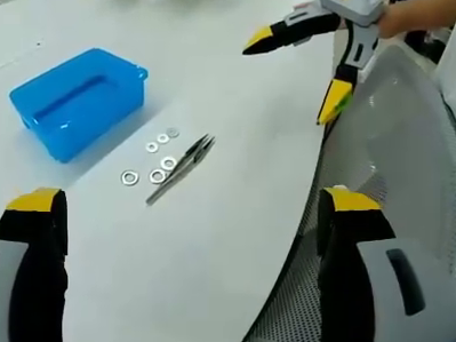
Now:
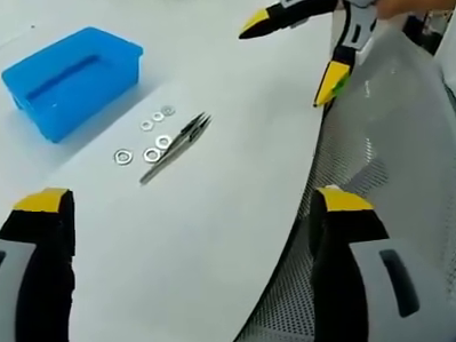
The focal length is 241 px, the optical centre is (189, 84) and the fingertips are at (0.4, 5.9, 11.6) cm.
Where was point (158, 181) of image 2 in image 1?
[164, 202]
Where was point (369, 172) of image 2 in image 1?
[370, 187]
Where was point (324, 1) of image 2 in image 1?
[326, 20]
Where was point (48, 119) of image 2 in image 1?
[56, 139]
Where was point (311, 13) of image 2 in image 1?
[314, 31]
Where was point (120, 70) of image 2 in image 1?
[126, 92]
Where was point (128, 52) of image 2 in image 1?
[133, 74]
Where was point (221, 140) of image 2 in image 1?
[225, 161]
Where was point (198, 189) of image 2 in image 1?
[202, 209]
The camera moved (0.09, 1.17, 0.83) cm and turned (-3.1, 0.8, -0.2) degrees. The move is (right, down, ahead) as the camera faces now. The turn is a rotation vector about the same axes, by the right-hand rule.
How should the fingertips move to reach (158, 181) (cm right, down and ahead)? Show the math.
Same point in image 1: (164, 202)
Lens distortion: too large to triangulate
Depth by eye ≈ 22.3 cm
Right of the camera ≈ -3.0 cm
Down from the camera ≈ 9.6 cm
Offset = (right, down, depth) − fingertips = (-3.0, 9.6, 22.3) − (0.4, 5.9, 11.6) = (-3.4, 3.7, 10.7) cm
Between the fingers? no
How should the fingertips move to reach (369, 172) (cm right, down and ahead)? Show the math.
Same point in image 1: (370, 187)
Lens distortion: too large to triangulate
Depth by eye ≈ 20.7 cm
Right of the camera ≈ 20.8 cm
Down from the camera ≈ 10.1 cm
Offset = (right, down, depth) − fingertips = (20.8, 10.1, 20.7) − (0.4, 5.9, 11.6) = (20.4, 4.2, 9.1) cm
Between the fingers? no
